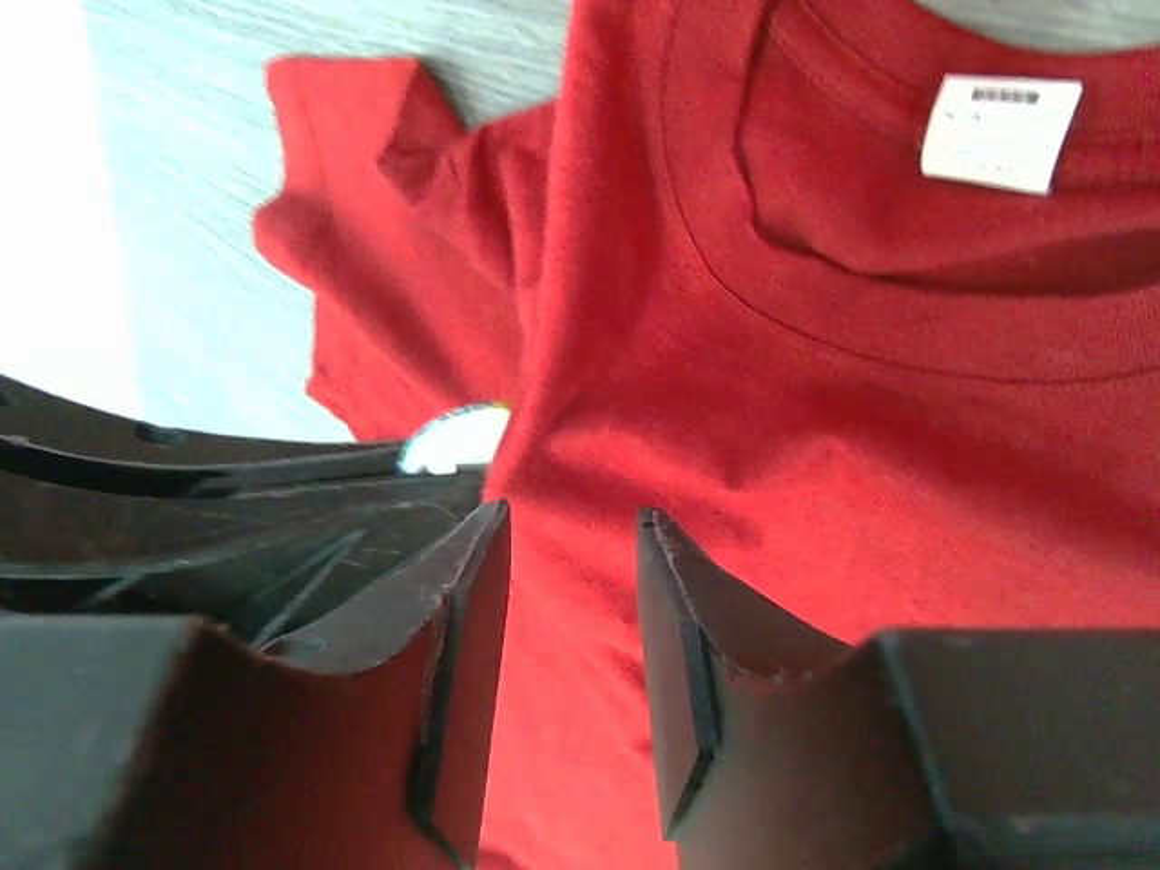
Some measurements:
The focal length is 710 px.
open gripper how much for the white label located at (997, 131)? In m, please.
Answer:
0.026 m
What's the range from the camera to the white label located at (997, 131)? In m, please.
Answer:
0.143 m
